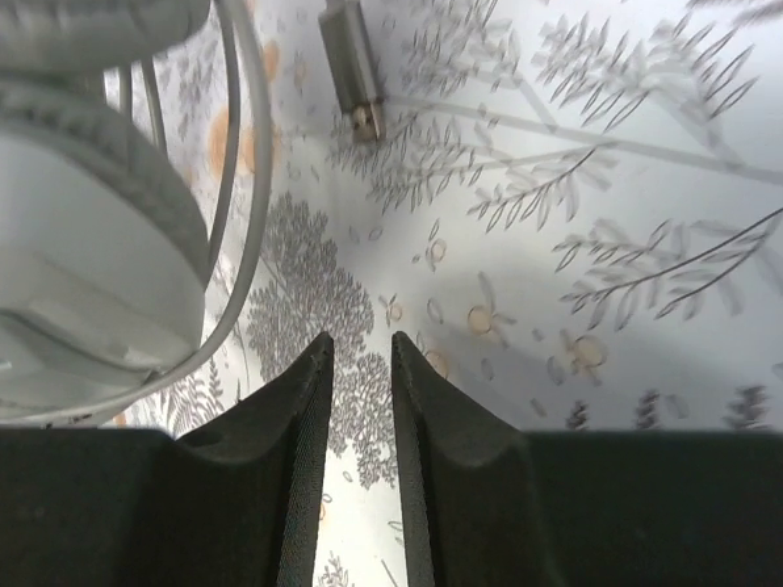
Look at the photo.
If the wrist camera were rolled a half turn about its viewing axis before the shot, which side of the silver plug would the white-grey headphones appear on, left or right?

Right

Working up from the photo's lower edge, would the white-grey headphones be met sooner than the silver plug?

Yes

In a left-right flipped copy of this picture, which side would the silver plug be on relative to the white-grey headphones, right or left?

Left

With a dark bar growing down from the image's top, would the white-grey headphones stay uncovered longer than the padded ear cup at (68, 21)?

Yes

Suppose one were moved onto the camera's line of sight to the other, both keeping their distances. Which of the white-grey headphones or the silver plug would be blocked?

The silver plug

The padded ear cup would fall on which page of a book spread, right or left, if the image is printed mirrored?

Right

